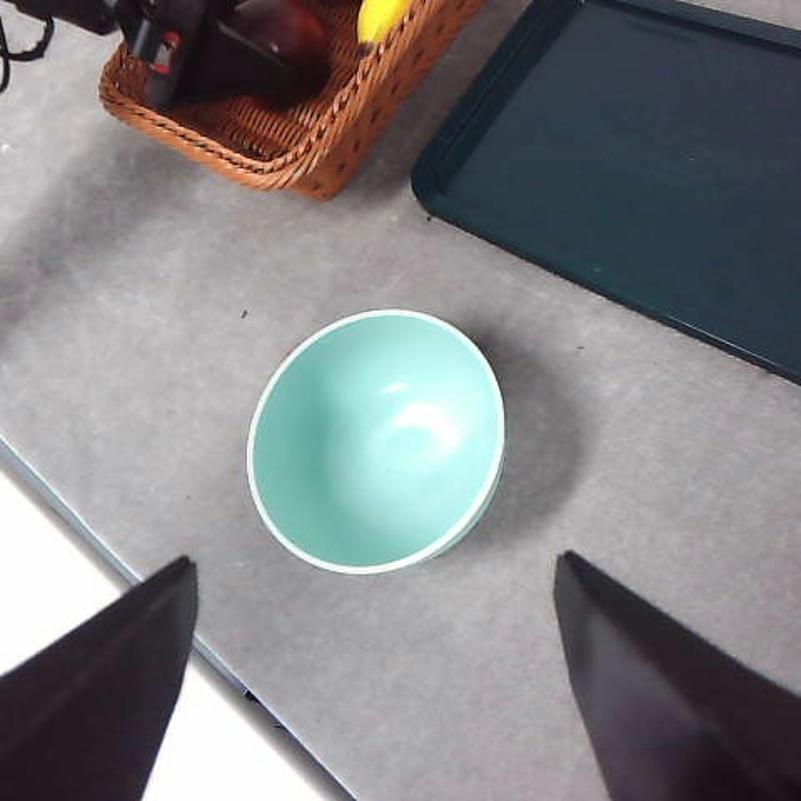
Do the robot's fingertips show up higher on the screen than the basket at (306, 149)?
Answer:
No
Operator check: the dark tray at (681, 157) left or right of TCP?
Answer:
Right
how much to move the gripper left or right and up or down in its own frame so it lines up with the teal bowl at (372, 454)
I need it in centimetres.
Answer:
Left: 0.1 centimetres, down: 9.1 centimetres
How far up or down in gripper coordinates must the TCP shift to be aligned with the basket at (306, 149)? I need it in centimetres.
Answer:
Up: 5.1 centimetres
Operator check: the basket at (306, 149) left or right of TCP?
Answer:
Left
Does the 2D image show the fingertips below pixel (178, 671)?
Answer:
No
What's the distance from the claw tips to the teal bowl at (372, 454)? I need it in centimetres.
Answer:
25.5 centimetres
